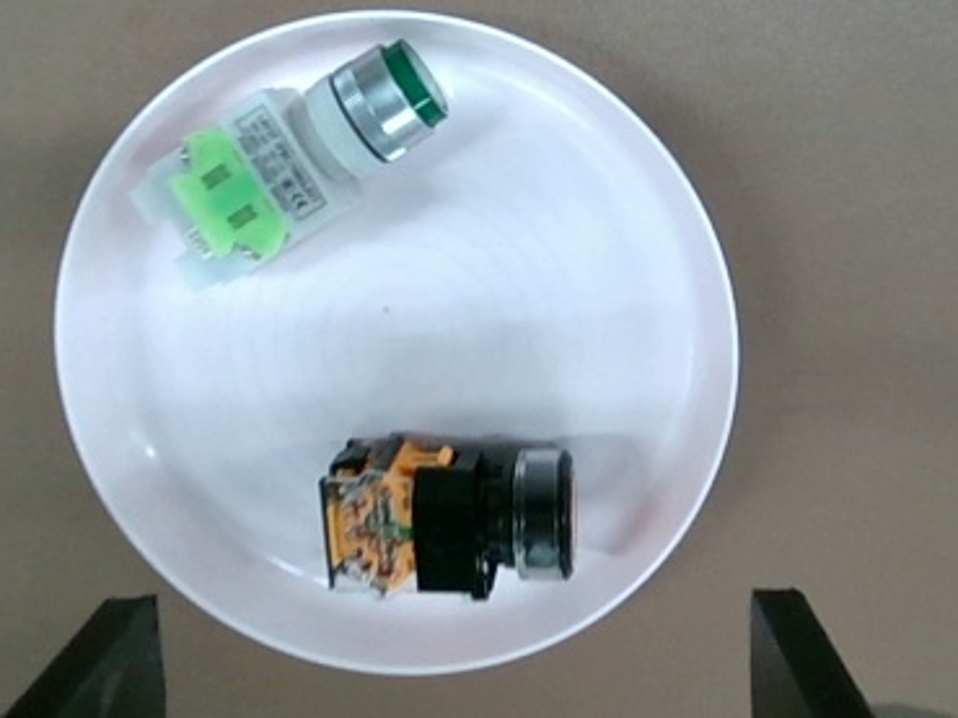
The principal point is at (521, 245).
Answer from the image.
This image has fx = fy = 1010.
Question: What is the camera-relative position of the orange switch, in inches, with the axes x right, y down, z forward?
Answer: -0.7, 2.8, 10.3

